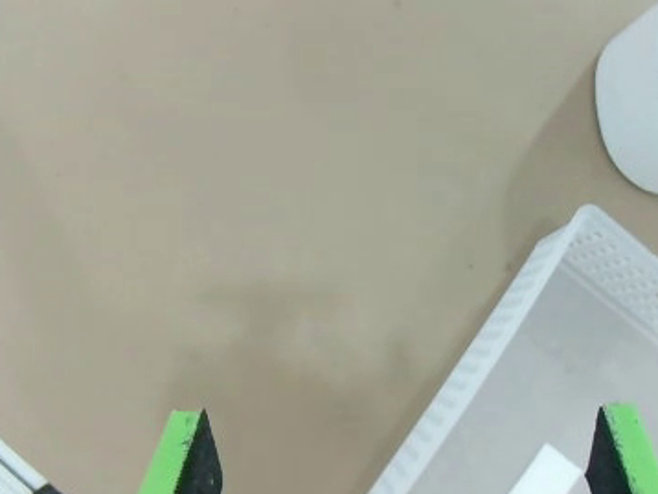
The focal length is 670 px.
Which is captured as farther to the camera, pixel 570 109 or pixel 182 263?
pixel 570 109

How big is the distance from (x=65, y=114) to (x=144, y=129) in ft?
0.181

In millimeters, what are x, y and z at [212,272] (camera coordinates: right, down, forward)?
(-72, 16, 407)

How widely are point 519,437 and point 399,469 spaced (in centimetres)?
9.5

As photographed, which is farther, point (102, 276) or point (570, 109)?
point (570, 109)

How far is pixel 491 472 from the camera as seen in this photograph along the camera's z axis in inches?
16.18

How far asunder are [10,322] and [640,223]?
43.2cm

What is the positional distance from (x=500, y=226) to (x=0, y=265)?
325 millimetres

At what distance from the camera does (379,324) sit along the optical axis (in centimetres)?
41.4

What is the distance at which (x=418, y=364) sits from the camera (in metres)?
0.414

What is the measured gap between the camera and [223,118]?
1.367 feet

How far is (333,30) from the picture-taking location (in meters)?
0.431

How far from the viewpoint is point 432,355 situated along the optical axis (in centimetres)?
41.6

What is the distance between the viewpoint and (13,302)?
1.283 feet

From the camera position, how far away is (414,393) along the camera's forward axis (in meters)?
0.412

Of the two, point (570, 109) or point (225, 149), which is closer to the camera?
point (225, 149)

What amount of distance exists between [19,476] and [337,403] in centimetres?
31.1

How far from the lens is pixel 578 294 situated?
0.429m

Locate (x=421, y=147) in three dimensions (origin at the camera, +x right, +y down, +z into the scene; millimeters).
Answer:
(60, -65, 429)

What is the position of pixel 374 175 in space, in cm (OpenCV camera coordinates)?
(2.8, -4.6, 42.4)

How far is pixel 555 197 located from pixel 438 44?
0.132 metres
